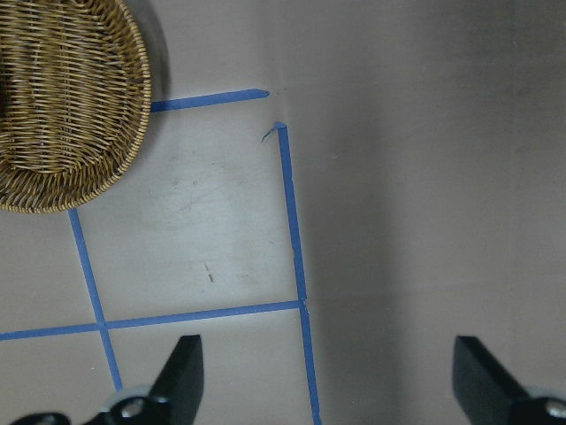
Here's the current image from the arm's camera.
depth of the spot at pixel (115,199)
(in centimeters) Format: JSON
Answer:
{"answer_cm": 44.2}
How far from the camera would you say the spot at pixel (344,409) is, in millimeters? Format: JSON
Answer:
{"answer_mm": 517}
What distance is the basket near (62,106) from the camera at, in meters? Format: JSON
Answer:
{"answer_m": 0.409}
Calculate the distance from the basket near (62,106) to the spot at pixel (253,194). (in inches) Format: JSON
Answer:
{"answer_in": 8.2}
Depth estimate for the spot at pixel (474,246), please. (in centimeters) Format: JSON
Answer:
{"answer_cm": 45.9}
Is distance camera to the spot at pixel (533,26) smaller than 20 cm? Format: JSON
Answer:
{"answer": false}
